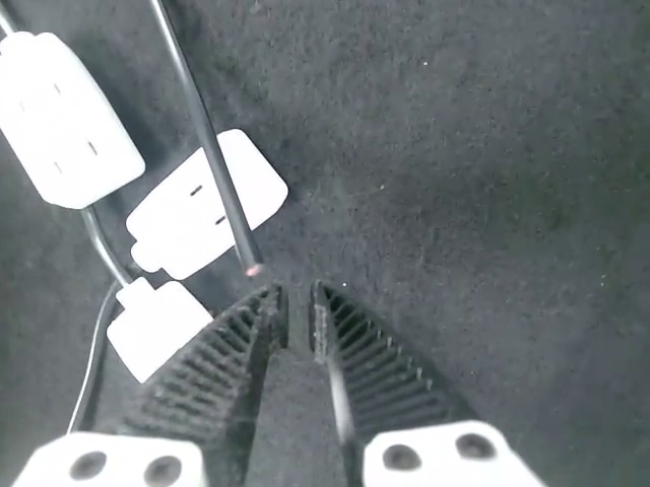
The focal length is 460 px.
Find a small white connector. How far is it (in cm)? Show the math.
Location: (153, 325)
Edges: (117, 354), (187, 291)
Apparent size = √((187 - 117)² + (354 - 291)²) = 94 px
Real size ≈ 3.2 cm
Distance from the camera = focal length · real size / apparent size = 460 · 3.2 / 94 = 15.7 cm
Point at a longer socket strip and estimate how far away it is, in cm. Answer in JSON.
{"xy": [61, 122], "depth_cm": 13.9}
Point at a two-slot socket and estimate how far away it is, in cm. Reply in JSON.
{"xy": [194, 208], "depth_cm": 14.7}
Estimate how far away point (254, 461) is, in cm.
19.1
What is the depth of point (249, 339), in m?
0.11
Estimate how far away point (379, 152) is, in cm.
15.9
